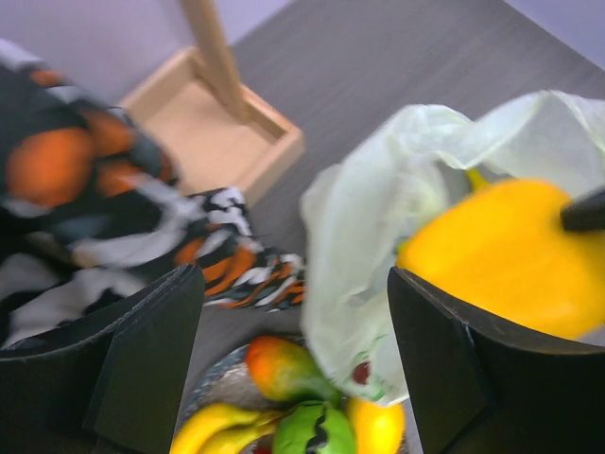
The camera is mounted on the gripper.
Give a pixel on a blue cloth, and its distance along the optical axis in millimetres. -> Blue cloth not visible.
What's the z-distance of the plated fruits at (284, 369) from the camera? A rough figure will do. -> Approximately 405 mm.
Give the pixel coordinates of the patterned cloth. -> (86, 188)
Give a pixel on a yellow fruit, and its distance along the optical axis in millimetres. -> (501, 250), 142 mm
